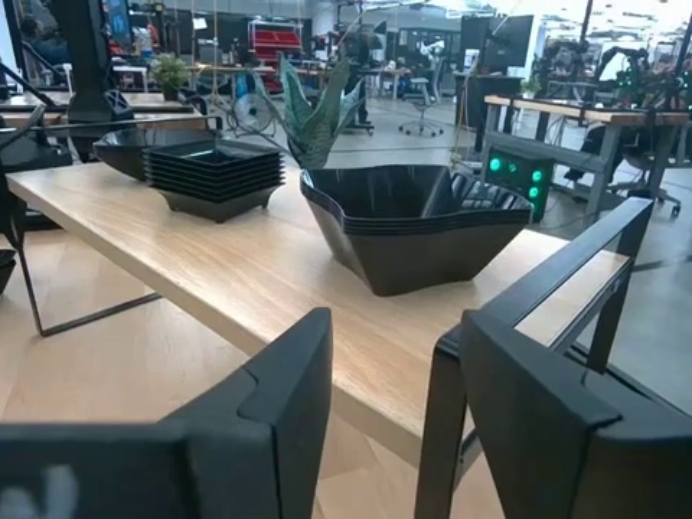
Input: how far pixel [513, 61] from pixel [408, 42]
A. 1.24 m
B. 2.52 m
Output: A. 1.24 m
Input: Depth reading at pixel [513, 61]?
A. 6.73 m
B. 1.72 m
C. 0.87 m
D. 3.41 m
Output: D. 3.41 m
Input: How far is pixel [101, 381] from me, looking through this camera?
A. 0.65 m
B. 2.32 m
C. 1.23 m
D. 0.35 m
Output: D. 0.35 m
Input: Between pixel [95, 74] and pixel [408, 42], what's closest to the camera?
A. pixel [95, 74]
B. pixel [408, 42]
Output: A. pixel [95, 74]
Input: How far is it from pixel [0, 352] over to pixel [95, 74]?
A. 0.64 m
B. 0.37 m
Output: B. 0.37 m
